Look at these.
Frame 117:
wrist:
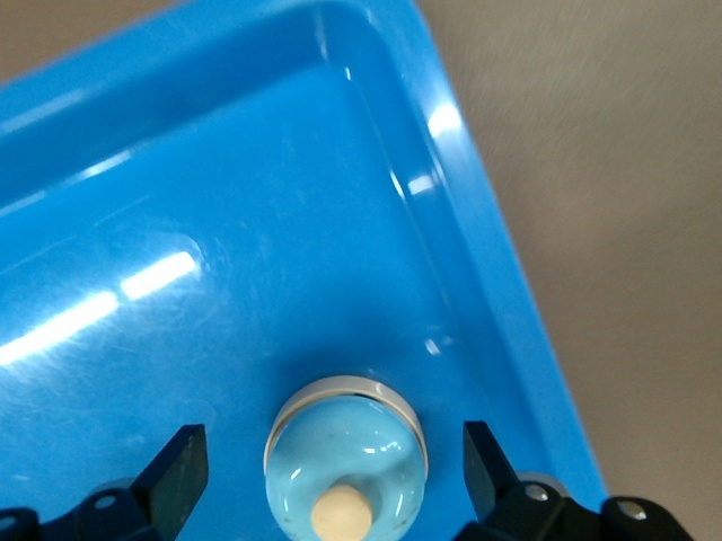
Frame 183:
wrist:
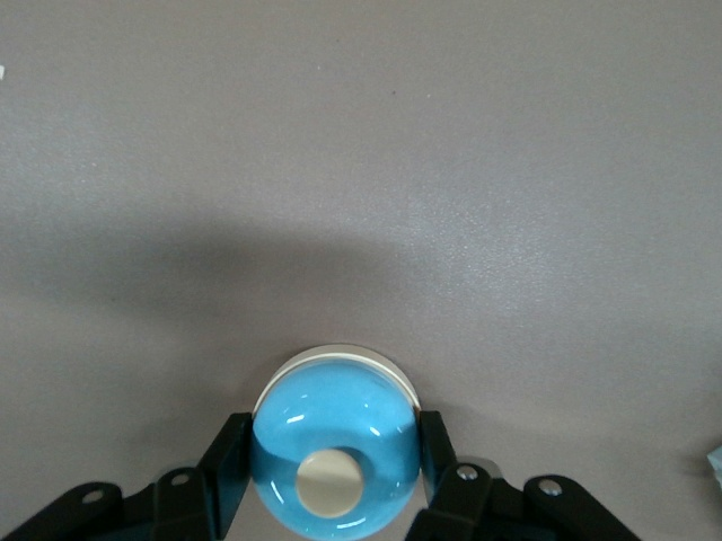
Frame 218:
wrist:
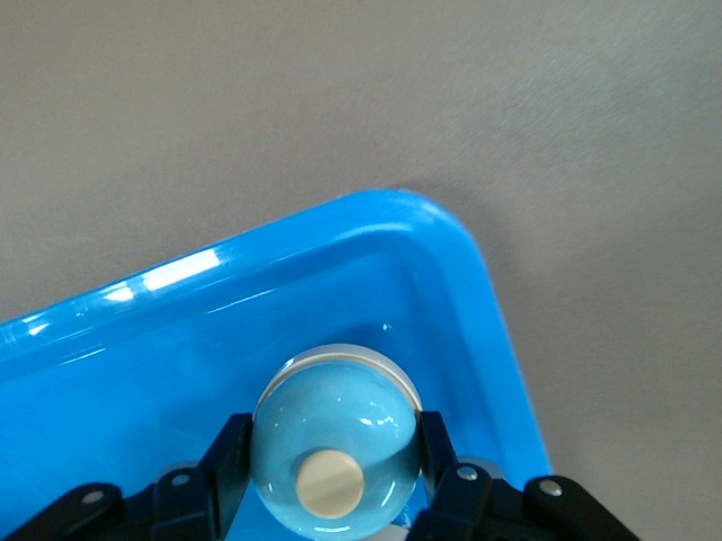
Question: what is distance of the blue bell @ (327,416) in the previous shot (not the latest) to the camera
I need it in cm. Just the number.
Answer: 13.1

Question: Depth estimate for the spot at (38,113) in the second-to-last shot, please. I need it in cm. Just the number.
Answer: 15.6

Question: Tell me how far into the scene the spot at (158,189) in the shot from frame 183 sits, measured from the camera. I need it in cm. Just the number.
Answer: 15.9

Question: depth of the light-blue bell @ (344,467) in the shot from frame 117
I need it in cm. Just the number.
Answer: 14.5

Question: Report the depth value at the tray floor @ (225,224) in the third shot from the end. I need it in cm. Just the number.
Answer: 17.2

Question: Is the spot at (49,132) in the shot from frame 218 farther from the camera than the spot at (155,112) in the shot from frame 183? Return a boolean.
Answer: true

